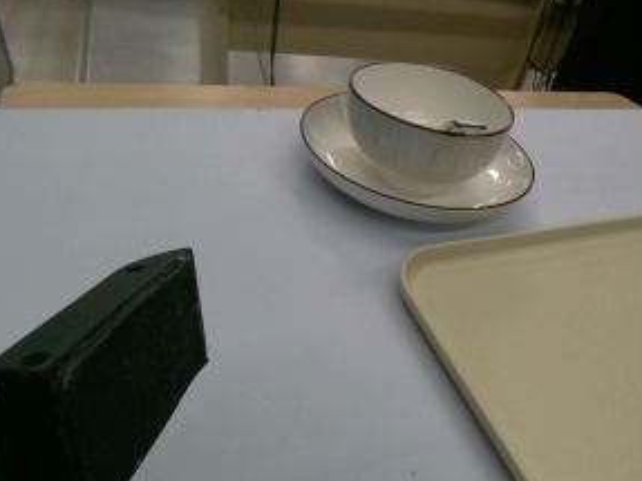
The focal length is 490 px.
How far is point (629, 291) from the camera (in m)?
0.321
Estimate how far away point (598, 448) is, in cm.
22.5
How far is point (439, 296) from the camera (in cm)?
28.1
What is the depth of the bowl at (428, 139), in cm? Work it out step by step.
True size: about 10.1 cm
Opposite edges: (351, 112), (500, 149)
Size in pixels = sqrt((500 - 351)^2 + (149 - 112)^2) = 154 px
Distance from the camera = focal length * true size / size in pixels = 490 * 10.1 / 154 = 32.1 cm
